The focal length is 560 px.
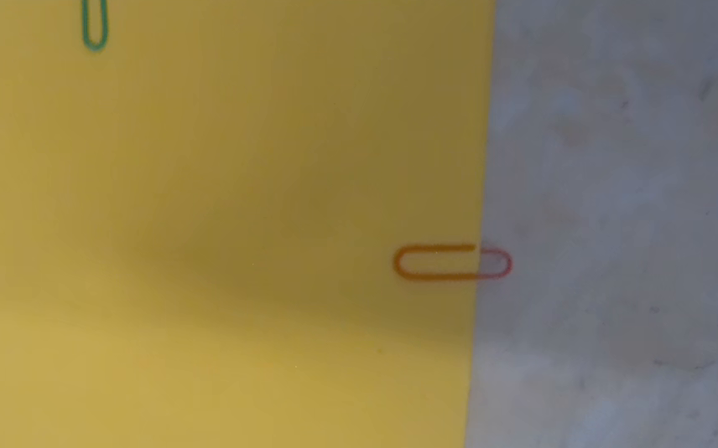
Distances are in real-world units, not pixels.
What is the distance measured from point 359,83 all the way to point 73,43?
71 mm

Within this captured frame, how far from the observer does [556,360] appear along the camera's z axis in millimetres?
164

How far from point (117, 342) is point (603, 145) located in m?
0.128

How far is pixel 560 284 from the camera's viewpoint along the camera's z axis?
0.533 ft

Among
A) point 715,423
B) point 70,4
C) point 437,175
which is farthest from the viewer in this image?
point 715,423

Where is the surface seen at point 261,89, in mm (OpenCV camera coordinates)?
(-25, -31, 139)

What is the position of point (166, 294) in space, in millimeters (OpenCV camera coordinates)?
(-49, 17, 137)

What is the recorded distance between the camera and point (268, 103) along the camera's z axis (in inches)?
5.49

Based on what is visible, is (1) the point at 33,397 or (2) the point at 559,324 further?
(2) the point at 559,324

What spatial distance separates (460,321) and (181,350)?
0.234ft

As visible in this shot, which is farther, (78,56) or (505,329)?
(505,329)

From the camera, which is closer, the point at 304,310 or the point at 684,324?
the point at 304,310

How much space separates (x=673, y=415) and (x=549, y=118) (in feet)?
0.257

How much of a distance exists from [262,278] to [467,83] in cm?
6.6

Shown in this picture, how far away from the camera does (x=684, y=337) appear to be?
0.563 feet

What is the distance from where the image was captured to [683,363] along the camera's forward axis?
0.565ft

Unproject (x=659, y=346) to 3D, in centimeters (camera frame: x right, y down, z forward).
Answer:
(7.0, 2.9, 17.0)

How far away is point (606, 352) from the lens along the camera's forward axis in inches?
6.58

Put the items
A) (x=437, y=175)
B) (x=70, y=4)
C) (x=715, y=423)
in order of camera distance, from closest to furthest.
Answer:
(x=70, y=4)
(x=437, y=175)
(x=715, y=423)

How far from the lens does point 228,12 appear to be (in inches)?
5.31

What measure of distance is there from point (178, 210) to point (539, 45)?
0.094 metres

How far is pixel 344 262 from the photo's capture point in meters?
0.148

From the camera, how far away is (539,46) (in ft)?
0.507
